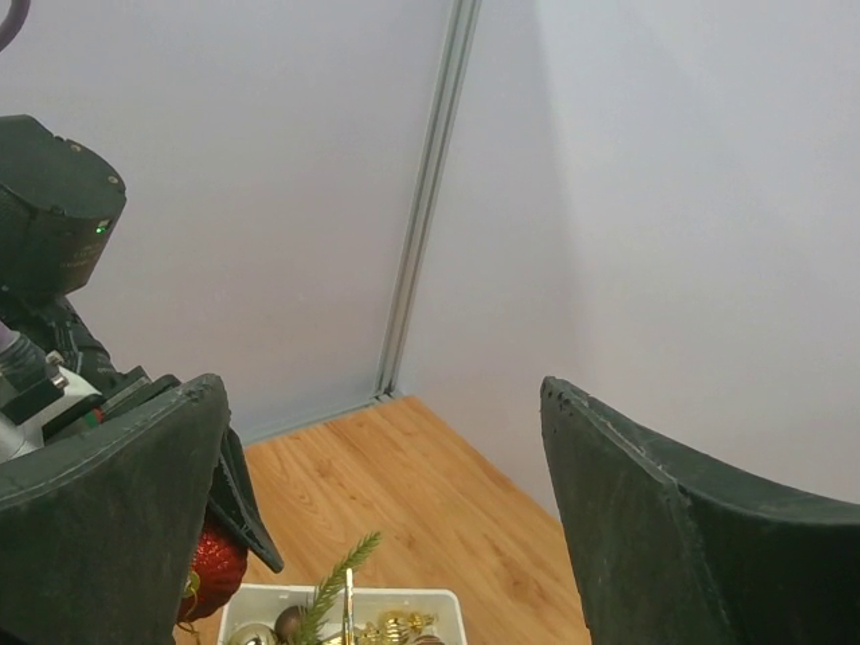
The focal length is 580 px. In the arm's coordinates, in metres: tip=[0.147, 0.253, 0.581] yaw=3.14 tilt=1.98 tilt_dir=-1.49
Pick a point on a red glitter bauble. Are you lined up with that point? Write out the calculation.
Red glitter bauble: pixel (221, 554)
Where the gripper would land if lowered straight down: below the picture
Offset right in the picture ≈ -0.058 m
Offset up in the picture ≈ 0.070 m
Picture right, in the arm's axes = (cos(yaw), sin(yaw)) = (cos(3.14), sin(3.14)) = (-1.000, 0.002)
Picture up, in the arm's axes = (-sin(yaw), cos(yaw)) = (-0.002, -1.000)
Move = offset right × picture right + offset up × picture up = -0.058 × (-1.000, 0.002) + 0.070 × (-0.002, -1.000) = (0.058, -0.070) m
Target = tip + move = (0.147, 0.253) + (0.058, -0.070) = (0.205, 0.183) m
Distance to move = √(0.058² + (-0.070)²) = 0.091 m
Lined up (within 0.02 m)? 0.091 ≥ 0.02, so no
